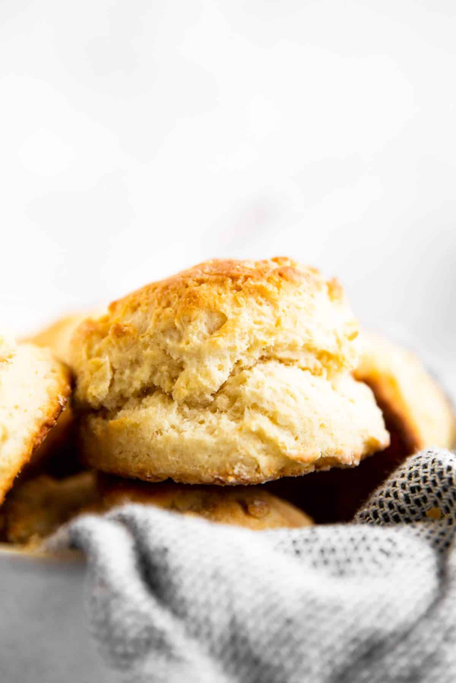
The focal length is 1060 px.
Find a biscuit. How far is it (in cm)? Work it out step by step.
Pixel: (225, 378)
Endpoints: (77, 384), (353, 367)
Size in pixels = √((353 − 77)² + (384 − 367)²) = 277 px
True size ≈ 6.3 cm
Distance = focal length × true size / size in pixels = 1060 × 6.3 / 277 = 24.1 cm
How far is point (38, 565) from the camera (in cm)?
19.4
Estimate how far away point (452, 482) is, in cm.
22.7
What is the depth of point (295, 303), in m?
0.244
